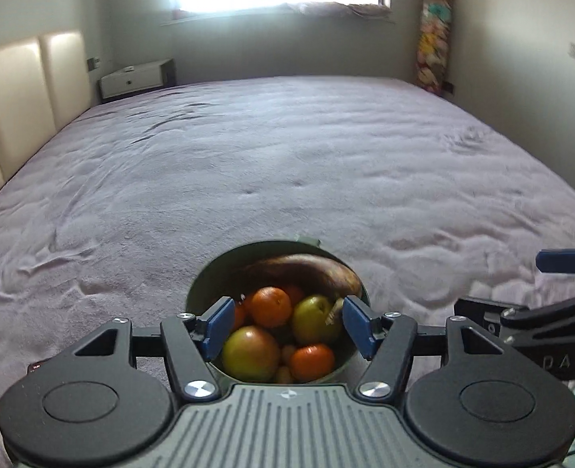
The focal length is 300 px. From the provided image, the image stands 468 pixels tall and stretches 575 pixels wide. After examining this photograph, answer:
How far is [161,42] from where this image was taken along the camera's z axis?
5.840ft

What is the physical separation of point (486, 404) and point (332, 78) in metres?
1.68

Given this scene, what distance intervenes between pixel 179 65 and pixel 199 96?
101.5cm

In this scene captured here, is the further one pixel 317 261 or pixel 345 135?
pixel 345 135

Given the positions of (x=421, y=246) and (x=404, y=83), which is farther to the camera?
(x=404, y=83)

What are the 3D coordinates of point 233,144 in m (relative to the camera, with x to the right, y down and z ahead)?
(-0.148, -0.246, 0.789)

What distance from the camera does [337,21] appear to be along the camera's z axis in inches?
74.12

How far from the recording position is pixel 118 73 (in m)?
1.58

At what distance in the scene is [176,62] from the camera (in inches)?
74.57

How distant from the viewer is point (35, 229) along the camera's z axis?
514mm

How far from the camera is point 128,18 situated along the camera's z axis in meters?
1.60

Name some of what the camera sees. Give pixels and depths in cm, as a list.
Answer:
- larger reddish-yellow fruit (250,351): 28.4 cm
- yellow-green apple (315,320): 30.6 cm

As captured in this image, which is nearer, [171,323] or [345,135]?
[171,323]

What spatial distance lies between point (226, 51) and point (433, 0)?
1.76 meters

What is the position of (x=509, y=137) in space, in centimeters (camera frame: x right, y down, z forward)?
(155.7, -66.9, 158.7)

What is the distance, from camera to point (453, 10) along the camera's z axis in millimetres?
1683

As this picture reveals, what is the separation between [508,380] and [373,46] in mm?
2609

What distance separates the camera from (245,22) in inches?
71.33
